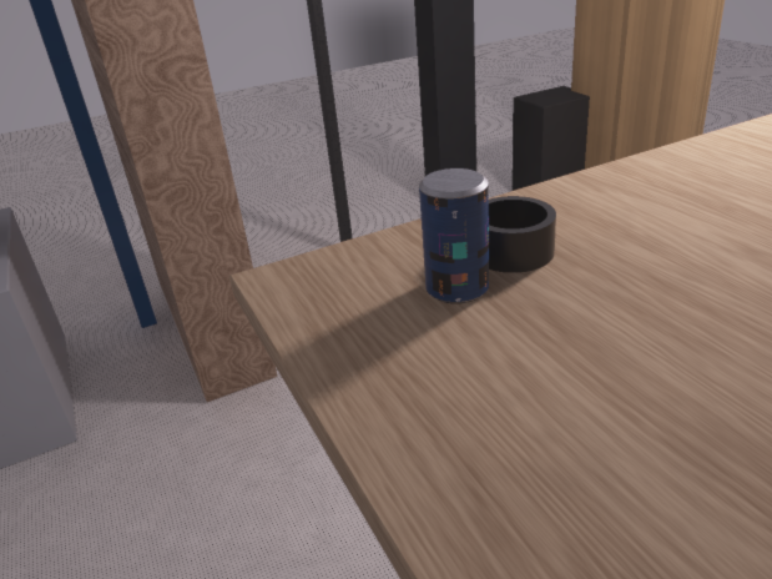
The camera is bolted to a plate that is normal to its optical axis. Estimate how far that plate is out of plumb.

roughly 32°

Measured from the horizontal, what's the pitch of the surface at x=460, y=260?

roughly 90°

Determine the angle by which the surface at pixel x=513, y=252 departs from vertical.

roughly 0°

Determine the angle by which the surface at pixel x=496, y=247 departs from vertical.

roughly 0°

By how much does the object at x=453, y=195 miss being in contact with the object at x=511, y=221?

roughly 0.018 meters

